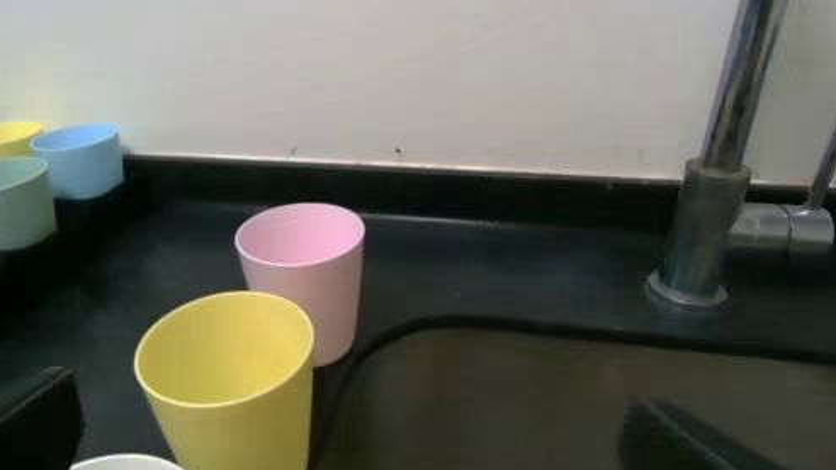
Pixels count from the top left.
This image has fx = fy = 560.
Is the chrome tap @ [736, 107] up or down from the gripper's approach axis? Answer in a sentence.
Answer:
To aim directly at the chrome tap @ [736, 107], the end effector must shift, in its own frame, down.
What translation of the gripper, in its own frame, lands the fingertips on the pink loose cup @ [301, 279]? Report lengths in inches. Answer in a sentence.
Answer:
In the end effector's frame, the offset from the fingertips to the pink loose cup @ [301, 279] is 1.2 in left, 3.8 in down and 7.0 in forward.
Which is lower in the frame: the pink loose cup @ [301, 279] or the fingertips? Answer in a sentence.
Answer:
The fingertips are lower in the frame.
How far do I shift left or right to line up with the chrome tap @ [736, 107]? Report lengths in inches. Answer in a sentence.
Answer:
Centering the tool tip on the chrome tap @ [736, 107] calls for a sideways translation of 9.4 in right.
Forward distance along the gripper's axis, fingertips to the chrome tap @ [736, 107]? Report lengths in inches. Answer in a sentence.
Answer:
To be level with the chrome tap @ [736, 107], the gripper must still advance 10.8 in.
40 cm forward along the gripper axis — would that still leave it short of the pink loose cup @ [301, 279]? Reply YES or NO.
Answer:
NO.
